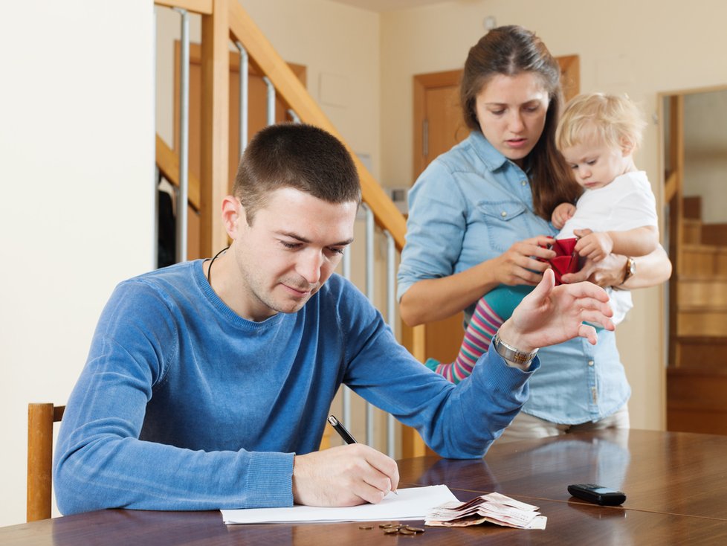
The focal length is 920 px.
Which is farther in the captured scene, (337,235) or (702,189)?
(702,189)

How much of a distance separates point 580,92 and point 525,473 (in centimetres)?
350

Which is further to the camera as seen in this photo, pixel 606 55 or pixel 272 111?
pixel 606 55

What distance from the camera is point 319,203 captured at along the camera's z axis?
4.37 feet

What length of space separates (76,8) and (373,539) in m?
1.70

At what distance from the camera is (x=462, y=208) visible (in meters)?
1.92

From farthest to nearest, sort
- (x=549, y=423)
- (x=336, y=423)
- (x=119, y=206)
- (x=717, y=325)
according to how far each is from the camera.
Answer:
(x=717, y=325) → (x=119, y=206) → (x=549, y=423) → (x=336, y=423)

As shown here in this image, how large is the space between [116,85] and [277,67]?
2.39ft

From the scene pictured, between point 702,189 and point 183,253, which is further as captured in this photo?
point 702,189

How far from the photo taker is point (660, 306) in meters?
4.39

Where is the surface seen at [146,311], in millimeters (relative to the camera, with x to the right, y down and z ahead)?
(-308, 54, 1306)

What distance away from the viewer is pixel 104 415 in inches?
46.5

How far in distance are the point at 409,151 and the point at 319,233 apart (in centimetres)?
415

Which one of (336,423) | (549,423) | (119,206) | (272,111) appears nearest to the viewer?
(336,423)

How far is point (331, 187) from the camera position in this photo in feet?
4.42

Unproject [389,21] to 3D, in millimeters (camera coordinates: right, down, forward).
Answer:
(152, -1489, 5477)

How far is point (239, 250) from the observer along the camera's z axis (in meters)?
1.39

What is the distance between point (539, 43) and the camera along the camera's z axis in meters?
1.94

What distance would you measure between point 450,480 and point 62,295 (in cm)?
123

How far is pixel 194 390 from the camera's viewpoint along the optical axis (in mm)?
1349

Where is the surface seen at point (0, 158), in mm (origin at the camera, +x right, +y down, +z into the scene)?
(-826, -260, 2100)

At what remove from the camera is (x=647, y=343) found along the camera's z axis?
444 cm

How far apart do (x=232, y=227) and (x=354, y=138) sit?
3977 mm
